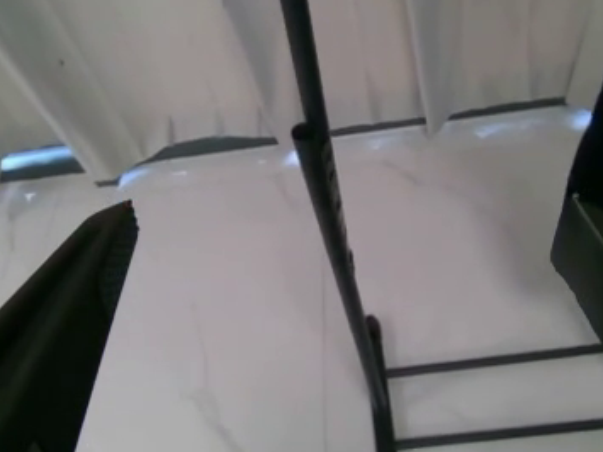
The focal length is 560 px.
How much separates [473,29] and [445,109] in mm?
215

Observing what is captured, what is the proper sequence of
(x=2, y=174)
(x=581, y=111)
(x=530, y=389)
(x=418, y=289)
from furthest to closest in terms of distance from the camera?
(x=2, y=174) → (x=581, y=111) → (x=418, y=289) → (x=530, y=389)

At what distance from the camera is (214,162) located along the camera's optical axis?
159.5cm

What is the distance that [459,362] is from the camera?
3.624 ft

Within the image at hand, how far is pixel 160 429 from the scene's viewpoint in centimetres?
114.3

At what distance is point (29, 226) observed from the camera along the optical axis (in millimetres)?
1571

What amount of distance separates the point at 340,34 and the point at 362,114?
0.257 metres

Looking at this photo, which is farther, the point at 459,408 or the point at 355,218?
the point at 355,218

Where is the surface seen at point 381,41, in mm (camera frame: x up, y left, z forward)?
(457, -200, 1365)

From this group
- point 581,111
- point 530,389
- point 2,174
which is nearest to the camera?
point 530,389

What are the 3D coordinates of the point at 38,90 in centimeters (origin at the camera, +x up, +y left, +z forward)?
(32.5, 63.2, 132.0)

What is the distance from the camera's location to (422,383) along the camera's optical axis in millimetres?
1098

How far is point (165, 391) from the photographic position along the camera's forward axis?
1194mm

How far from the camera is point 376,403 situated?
102.4cm

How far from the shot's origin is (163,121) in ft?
5.193

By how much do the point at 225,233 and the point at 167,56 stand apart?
47.2 cm

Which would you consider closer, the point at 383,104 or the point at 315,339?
the point at 315,339

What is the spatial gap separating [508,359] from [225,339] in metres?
0.607

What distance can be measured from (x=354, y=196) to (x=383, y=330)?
0.387m

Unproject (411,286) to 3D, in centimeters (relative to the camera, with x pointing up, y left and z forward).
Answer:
(-13.6, -25.1, 123.8)

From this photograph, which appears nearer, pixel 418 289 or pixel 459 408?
pixel 459 408

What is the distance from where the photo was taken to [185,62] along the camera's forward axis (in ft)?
4.629

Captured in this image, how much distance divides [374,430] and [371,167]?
70.4 centimetres
